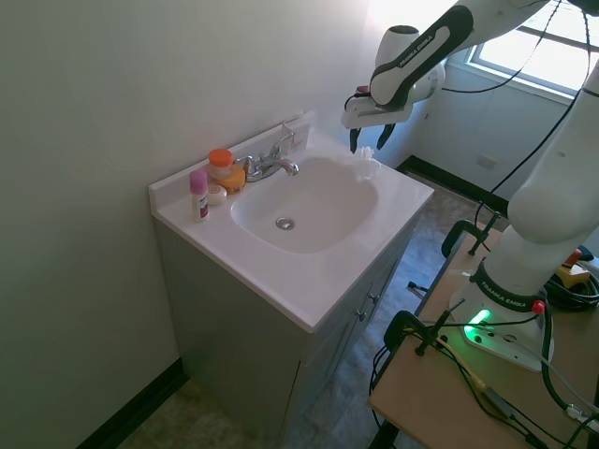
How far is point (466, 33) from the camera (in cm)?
63.8
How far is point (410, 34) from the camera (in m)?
0.810
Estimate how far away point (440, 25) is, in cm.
65.7
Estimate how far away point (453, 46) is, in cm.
65.9
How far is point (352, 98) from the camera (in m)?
0.936
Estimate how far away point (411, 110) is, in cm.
100.5
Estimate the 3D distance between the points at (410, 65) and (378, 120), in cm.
27.6
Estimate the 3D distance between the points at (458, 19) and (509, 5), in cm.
7.7
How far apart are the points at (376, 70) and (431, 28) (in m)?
0.147
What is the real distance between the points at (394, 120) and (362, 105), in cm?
12.8
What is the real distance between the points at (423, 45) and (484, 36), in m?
0.102
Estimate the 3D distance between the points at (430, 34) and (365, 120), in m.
0.321
